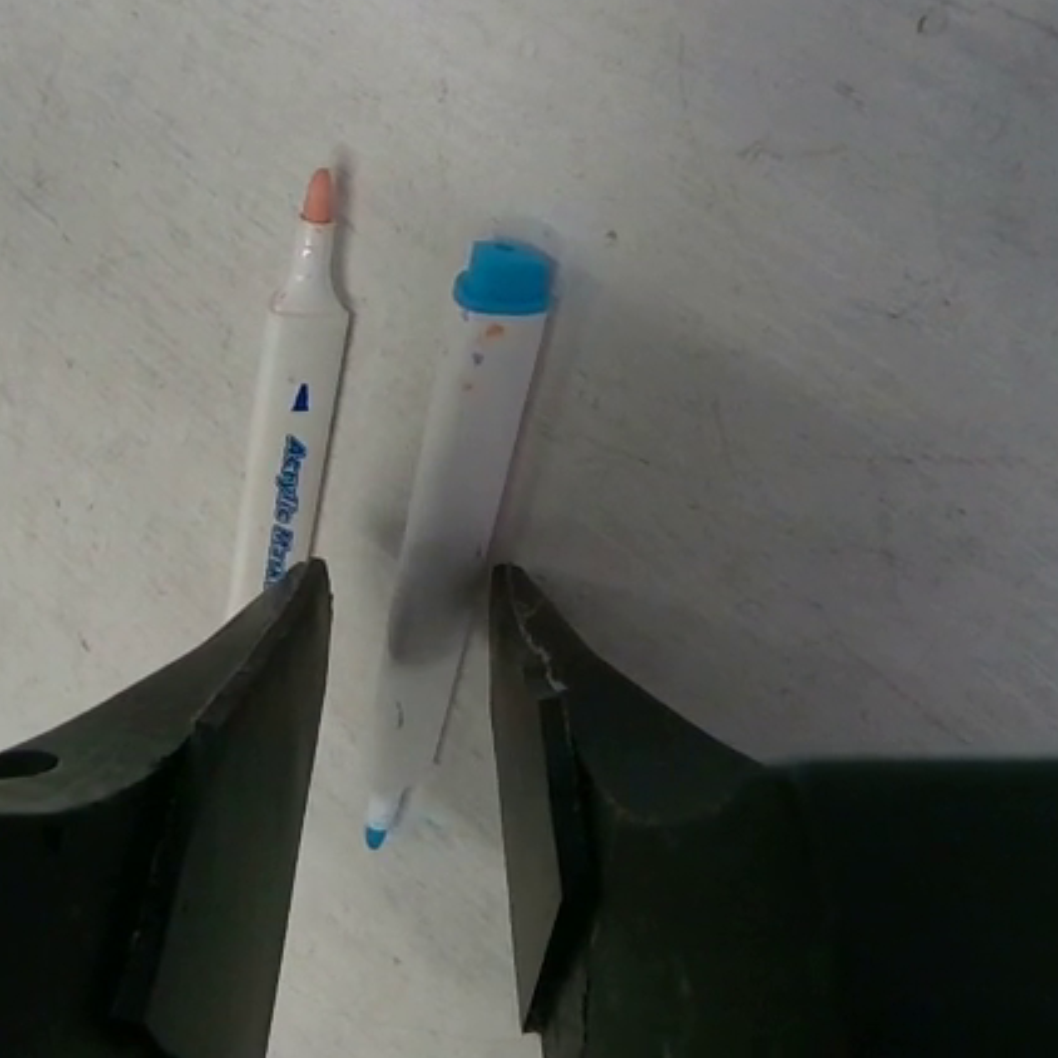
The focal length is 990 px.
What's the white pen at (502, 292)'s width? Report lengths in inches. 0.5 in
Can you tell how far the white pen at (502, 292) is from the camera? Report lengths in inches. 4.9 in
